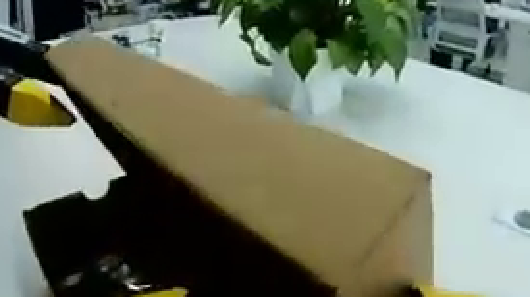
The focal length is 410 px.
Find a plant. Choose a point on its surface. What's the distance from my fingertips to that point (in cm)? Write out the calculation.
Where the fingertips would meet: at (331, 280), depth ≈ 12.8 cm
Plant: at (303, 4), depth ≈ 64.4 cm
Ahead = object depth - fingertip depth = 64.4 - 12.8 = 51.6 cm
Right of the fingertips ≈ -0.3 cm
Down from the fingertips ≈ -23.4 cm
Total distance = √(ahead² + right² + down²) = √(51.6² + (-0.3)² + (-23.4)²) = 56.7 cm
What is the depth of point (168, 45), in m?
1.26
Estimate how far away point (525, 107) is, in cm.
84.1
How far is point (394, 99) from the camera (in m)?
0.86
